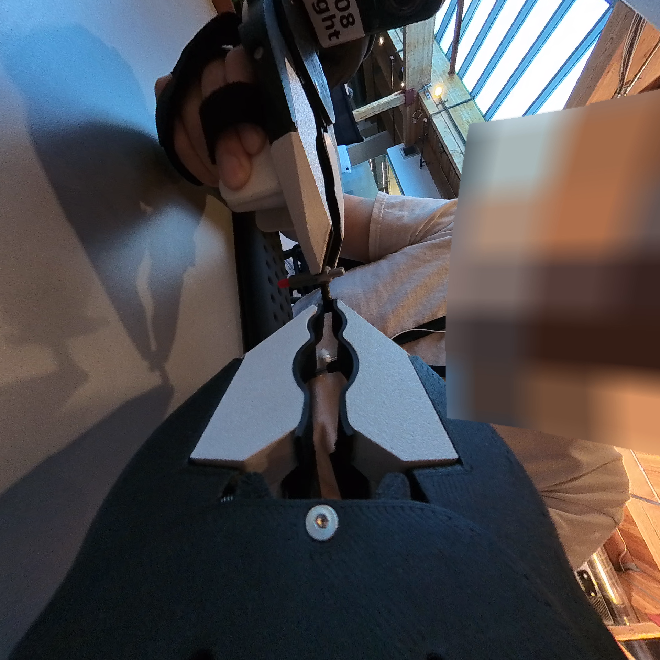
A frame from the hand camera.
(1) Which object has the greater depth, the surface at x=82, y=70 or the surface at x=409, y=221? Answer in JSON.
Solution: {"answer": "surface at x=409, y=221"}
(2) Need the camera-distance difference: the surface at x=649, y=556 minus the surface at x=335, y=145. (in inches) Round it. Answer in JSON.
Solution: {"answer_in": 122}
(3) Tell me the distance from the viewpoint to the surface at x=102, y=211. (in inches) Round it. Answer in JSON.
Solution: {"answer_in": 5}
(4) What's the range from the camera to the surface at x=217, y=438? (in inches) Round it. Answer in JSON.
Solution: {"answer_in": 3}
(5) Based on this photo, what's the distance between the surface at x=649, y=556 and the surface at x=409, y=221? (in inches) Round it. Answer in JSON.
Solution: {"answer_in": 217}
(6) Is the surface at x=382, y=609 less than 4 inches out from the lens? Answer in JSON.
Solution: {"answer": true}
